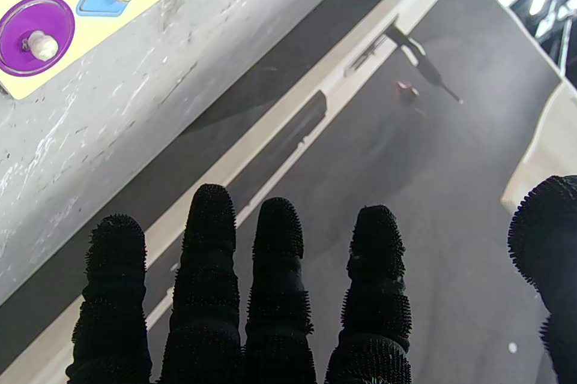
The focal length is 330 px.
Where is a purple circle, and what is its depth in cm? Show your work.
Location: (32, 37)
Edges: (0, 68), (65, 3)
Span in the image = √((65 − 0)² + (68 − 3)²) = 92 px
Real span ≈ 4.9 cm
Distance from the camera = focal length × real span ÷ span in the image = 330 × 4.9 ÷ 92 = 17.6 cm
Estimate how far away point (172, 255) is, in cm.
50.0
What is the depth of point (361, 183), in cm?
64.5
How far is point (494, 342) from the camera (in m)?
0.673
